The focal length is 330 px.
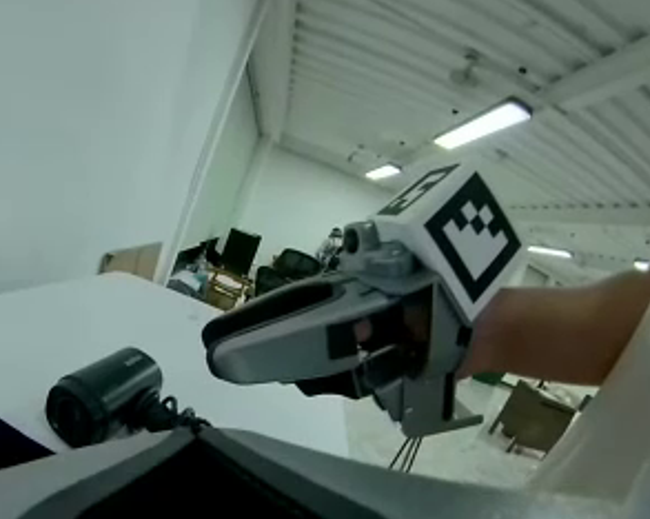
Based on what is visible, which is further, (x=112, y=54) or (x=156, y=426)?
(x=112, y=54)

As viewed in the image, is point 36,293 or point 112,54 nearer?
point 36,293

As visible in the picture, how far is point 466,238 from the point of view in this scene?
18.5 cm

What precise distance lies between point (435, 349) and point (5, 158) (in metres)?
0.672

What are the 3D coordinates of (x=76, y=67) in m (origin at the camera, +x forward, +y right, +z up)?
(0.505, -0.478, 0.417)

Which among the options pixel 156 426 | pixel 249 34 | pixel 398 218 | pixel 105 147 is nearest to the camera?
pixel 398 218

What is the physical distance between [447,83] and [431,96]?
30.3cm

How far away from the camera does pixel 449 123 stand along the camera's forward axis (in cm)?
339.8

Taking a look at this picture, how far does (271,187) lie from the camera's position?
4971 mm

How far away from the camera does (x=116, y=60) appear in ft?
2.101

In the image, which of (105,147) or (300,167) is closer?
(105,147)

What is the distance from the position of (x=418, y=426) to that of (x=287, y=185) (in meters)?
4.999

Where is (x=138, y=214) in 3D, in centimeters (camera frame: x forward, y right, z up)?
(112.9, -69.4, 18.2)

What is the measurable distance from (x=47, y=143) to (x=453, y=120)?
139.64 inches

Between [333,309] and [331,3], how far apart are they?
2.736 meters

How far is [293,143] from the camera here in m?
5.131

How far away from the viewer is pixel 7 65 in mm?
326

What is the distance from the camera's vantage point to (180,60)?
1033mm

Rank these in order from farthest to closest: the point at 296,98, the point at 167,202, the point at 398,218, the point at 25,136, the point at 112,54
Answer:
1. the point at 296,98
2. the point at 167,202
3. the point at 112,54
4. the point at 25,136
5. the point at 398,218

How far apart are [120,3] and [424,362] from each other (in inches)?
35.64

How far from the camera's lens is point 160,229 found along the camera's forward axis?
4.801 ft

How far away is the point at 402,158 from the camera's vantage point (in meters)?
4.781

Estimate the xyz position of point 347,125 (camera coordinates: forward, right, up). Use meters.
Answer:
(4.412, 0.352, 1.749)
